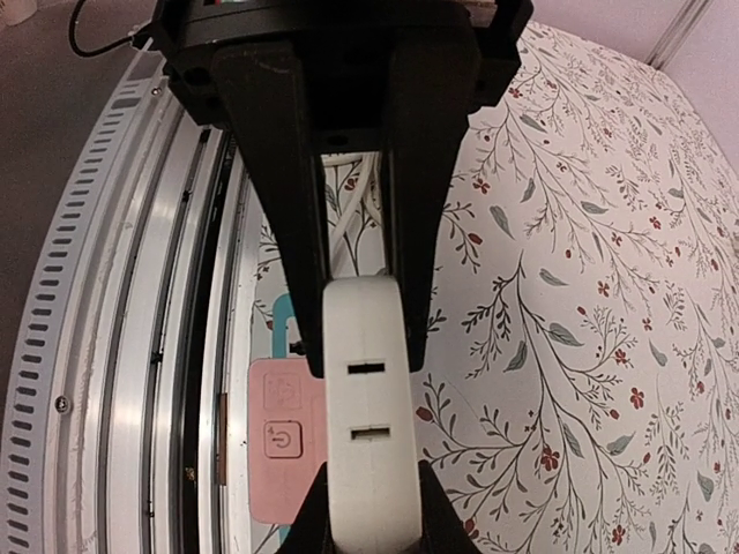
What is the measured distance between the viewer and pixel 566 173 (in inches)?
13.31

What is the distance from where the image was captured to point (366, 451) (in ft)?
0.216

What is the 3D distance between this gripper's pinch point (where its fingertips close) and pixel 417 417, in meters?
0.132

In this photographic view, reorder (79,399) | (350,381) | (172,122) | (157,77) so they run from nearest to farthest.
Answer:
(350,381) → (79,399) → (172,122) → (157,77)

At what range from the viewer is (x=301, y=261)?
0.278 ft

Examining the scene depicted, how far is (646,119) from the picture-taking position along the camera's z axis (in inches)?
17.18

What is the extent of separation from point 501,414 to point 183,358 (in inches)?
7.82

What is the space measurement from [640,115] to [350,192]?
0.453 m

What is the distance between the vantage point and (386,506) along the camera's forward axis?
0.061 m

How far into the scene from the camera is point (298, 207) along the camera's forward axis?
8.2cm

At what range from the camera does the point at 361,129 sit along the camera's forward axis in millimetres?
120

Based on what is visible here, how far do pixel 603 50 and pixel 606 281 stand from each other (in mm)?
499

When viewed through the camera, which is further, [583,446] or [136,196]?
[136,196]

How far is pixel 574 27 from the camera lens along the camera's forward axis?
55.2 centimetres

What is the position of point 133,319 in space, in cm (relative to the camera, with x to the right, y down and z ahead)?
(-14.9, 2.8, 21.6)

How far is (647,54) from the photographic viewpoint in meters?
0.579

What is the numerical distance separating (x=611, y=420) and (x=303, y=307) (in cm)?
25.8

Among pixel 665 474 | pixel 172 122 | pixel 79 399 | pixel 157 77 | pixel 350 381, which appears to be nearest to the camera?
pixel 350 381

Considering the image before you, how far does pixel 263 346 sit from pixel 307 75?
0.169m

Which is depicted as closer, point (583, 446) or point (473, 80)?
point (473, 80)

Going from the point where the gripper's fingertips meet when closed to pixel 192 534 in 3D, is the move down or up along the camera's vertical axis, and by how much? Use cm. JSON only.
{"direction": "down", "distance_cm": 9.4}

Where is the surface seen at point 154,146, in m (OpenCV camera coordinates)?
(-0.176, -0.105, 0.276)

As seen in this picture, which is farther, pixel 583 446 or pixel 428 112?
pixel 583 446

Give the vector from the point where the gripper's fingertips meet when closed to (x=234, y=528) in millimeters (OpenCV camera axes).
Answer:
(-76, 87, 84)

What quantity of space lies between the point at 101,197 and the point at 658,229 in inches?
20.15

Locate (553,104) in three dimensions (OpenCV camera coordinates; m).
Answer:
(0.210, -0.196, 0.391)

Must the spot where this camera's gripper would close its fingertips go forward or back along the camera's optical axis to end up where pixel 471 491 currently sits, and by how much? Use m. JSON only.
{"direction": "forward", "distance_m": 0.110}
